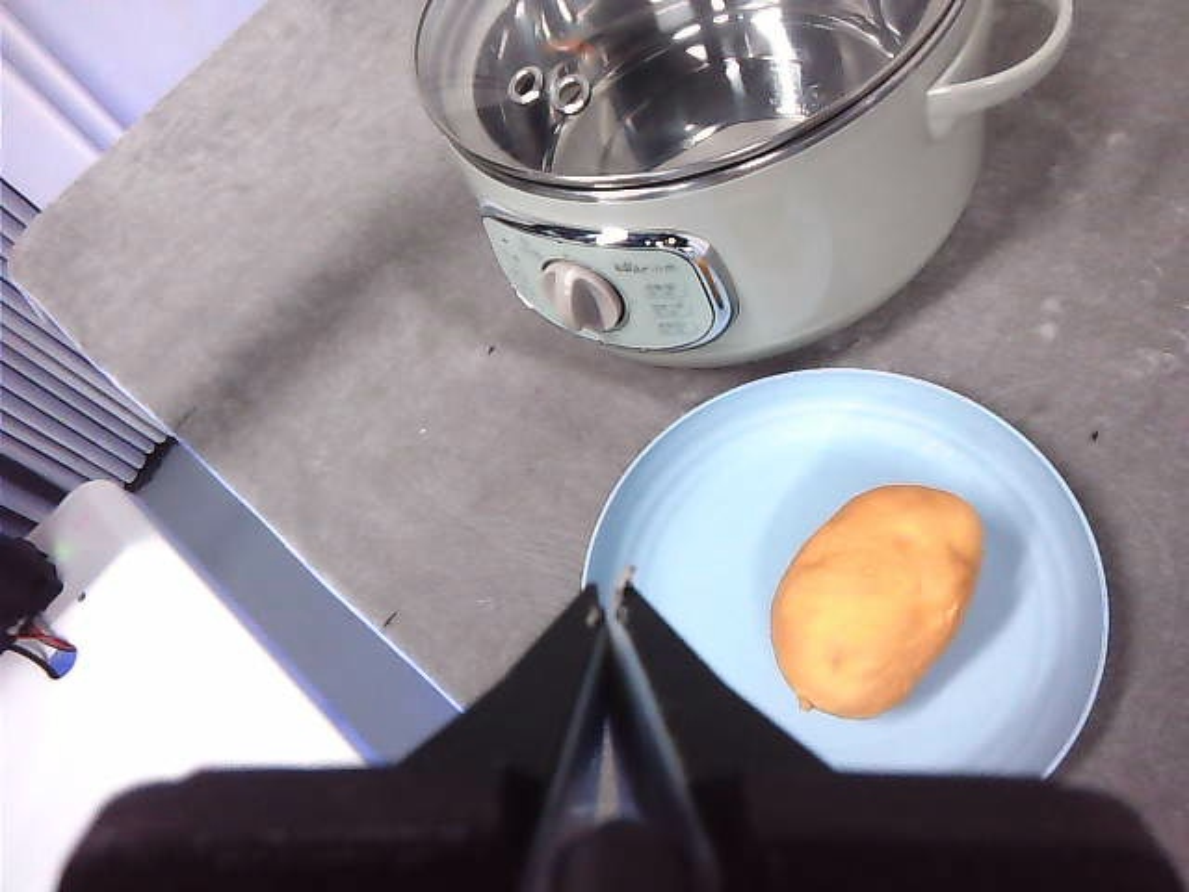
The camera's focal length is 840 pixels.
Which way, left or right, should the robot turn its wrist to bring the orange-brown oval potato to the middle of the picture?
right

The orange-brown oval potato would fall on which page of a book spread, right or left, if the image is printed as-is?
right

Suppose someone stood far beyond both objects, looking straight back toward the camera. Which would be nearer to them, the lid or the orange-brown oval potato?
the lid

